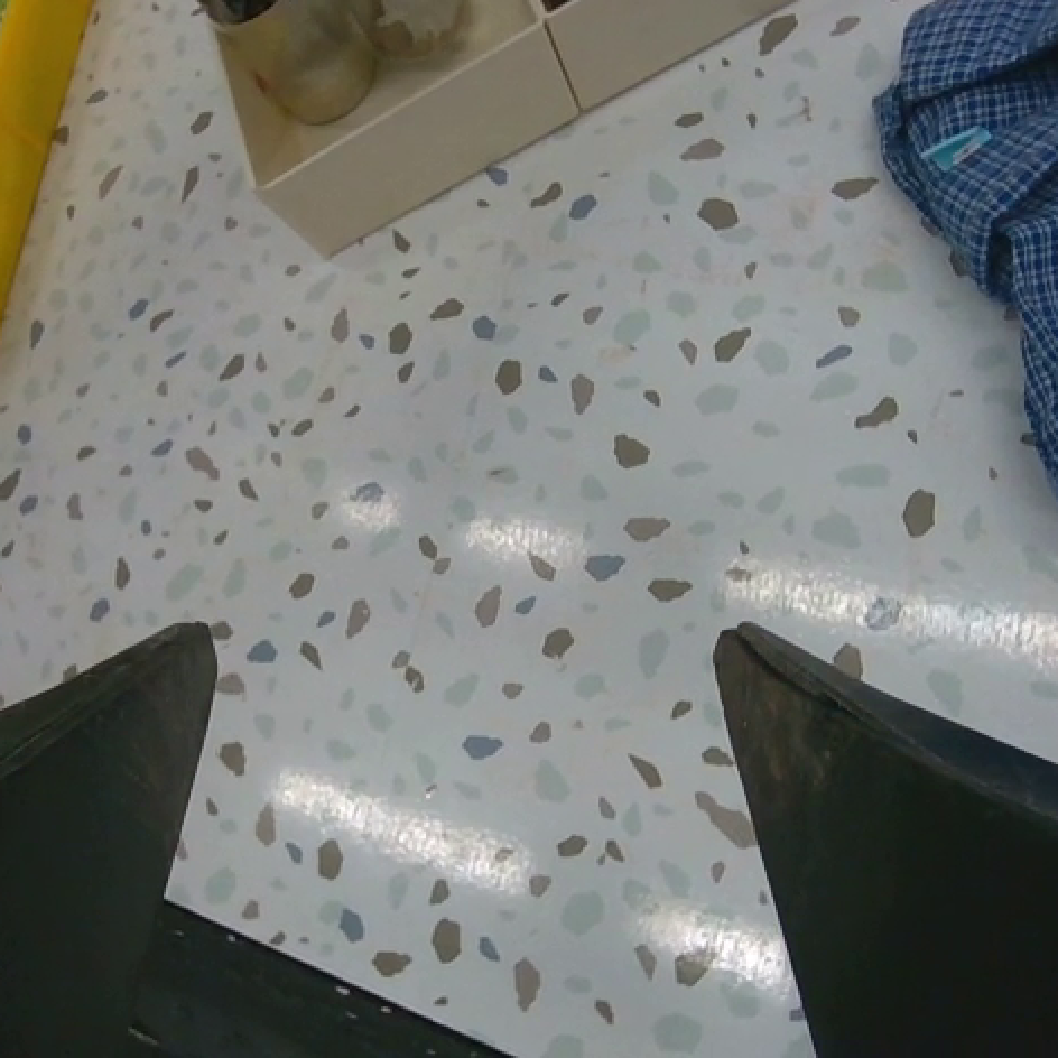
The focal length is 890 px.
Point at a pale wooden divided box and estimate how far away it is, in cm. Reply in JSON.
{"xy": [438, 117], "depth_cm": 44.5}
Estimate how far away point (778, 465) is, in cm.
39.6
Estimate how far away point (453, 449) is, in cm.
46.0
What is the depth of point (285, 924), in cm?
43.6
